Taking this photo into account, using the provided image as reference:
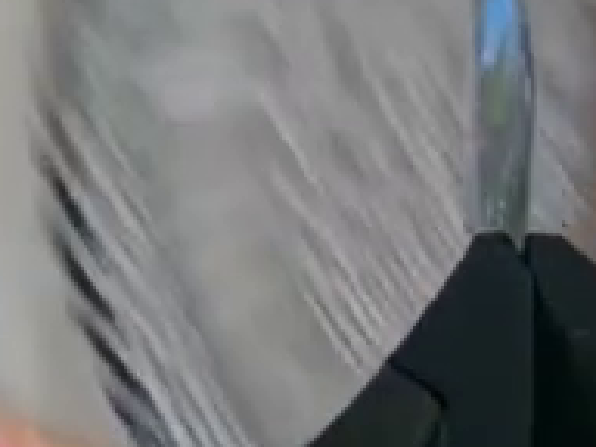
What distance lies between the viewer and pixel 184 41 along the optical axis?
0.291 metres

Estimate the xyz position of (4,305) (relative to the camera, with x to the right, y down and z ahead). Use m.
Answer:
(-0.083, 0.023, 0.303)

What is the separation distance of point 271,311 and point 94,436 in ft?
0.202

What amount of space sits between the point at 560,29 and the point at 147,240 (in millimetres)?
131

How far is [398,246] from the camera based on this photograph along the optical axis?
287 millimetres

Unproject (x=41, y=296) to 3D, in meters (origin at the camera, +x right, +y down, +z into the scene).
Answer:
(-0.072, 0.020, 0.302)

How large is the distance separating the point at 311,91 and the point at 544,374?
21.1 centimetres

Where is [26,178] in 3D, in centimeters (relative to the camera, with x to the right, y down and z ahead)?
(-7.7, -1.4, 30.1)

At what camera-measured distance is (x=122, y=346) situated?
295 millimetres

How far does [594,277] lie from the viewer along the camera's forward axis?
9.4 cm

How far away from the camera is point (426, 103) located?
0.933 feet

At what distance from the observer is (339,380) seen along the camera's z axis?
0.952 feet

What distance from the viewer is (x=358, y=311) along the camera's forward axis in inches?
11.37

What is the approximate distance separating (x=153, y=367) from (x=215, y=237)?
0.132 feet

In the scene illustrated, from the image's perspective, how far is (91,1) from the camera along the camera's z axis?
0.295 m

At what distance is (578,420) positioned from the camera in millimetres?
76

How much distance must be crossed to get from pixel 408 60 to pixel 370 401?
8.77 inches

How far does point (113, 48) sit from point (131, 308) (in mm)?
74
